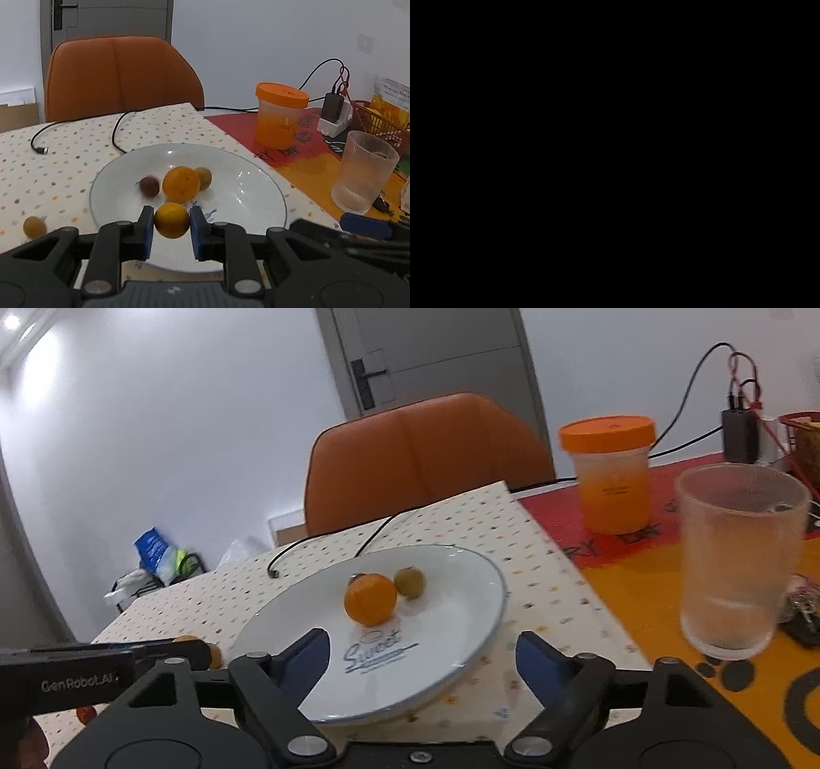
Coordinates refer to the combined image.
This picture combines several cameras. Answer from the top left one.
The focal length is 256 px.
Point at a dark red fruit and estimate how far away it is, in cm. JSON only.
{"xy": [149, 186], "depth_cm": 28.9}
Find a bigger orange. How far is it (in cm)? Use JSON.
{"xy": [181, 183], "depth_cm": 28.6}
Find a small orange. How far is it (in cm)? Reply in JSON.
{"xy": [172, 220], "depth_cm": 13.2}
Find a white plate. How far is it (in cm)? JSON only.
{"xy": [248, 197], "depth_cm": 29.5}
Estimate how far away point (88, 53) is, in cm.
60.8
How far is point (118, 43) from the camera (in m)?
0.688
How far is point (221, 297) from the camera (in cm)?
5.6
